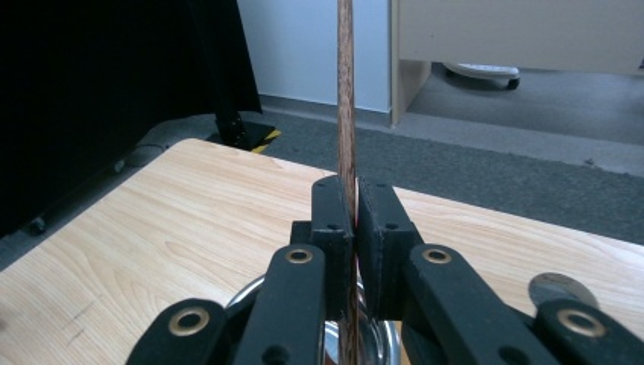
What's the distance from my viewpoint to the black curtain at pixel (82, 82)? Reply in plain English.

117.0 cm or so.

